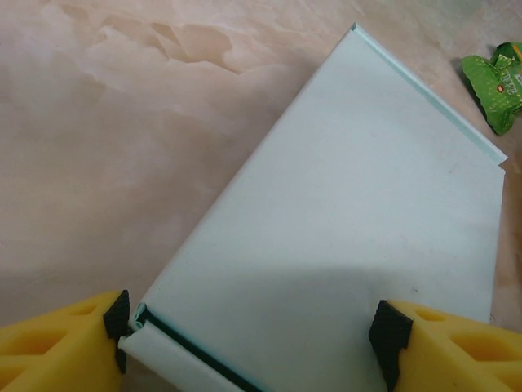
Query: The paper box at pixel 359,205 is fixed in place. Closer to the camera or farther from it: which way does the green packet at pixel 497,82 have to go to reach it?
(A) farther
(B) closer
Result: (B)
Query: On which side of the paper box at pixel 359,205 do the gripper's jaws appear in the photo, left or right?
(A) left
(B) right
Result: (A)
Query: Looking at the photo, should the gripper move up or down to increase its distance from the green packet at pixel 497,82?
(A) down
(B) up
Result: (A)
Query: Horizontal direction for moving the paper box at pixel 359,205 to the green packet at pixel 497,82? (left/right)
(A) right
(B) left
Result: (A)
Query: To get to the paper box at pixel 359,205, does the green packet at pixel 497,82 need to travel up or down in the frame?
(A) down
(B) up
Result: (A)
